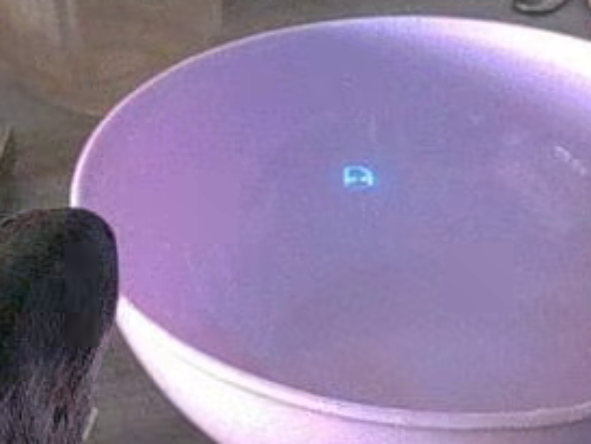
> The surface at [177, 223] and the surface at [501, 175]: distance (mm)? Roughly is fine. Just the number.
84
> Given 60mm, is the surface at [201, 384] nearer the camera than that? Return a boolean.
false
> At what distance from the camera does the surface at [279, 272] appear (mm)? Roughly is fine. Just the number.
215
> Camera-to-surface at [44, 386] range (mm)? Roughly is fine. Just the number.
80
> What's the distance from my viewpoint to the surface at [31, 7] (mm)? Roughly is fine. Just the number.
298
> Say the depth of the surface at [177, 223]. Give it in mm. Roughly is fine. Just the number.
199
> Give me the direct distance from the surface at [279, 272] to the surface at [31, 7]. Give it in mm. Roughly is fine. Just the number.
147
